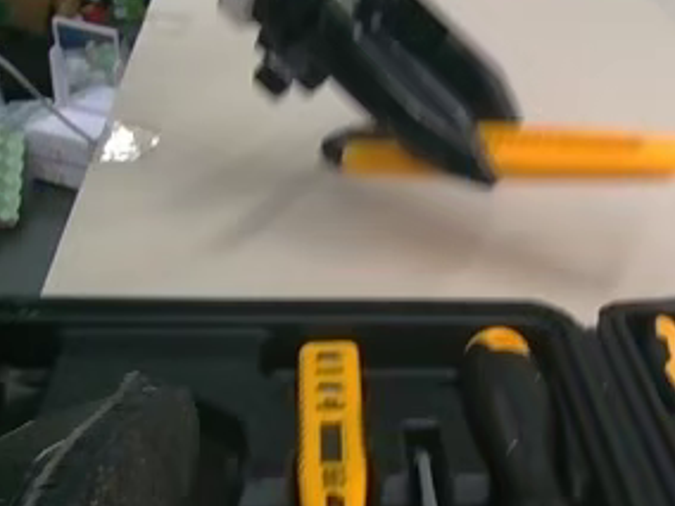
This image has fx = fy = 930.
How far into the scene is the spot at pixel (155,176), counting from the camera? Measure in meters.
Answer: Maybe 0.43 m.
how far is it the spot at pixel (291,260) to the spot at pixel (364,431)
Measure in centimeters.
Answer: Looks like 12 cm.
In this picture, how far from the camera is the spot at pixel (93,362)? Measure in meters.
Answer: Around 0.28 m.
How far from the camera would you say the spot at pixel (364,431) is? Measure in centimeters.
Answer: Its depth is about 26 cm.
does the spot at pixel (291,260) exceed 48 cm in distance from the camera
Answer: No.
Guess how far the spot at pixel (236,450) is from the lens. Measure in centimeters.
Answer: It's 26 cm away.
